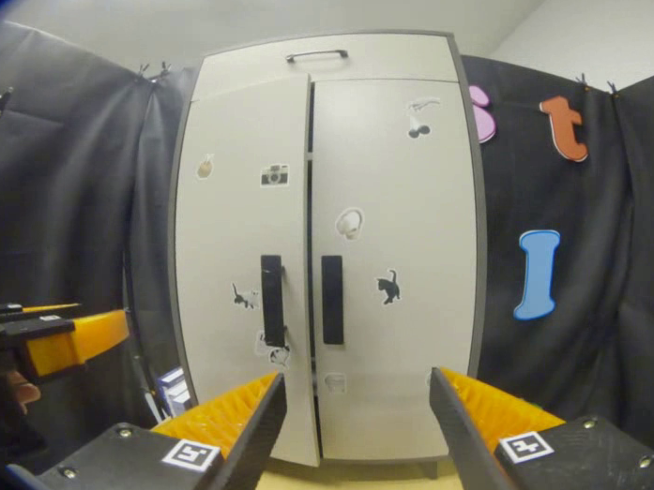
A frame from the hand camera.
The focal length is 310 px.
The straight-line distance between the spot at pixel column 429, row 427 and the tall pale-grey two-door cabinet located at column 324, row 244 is 15.9 inches.
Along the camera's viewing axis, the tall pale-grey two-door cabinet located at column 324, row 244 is 17.1 inches out.
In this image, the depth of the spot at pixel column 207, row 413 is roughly 3.9 inches.
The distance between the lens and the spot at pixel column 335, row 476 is 18.4 inches.
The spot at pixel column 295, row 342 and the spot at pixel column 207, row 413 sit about 12.9 inches from each other.
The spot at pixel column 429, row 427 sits 16.2 inches from the camera.
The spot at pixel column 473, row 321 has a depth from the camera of 15.8 inches.
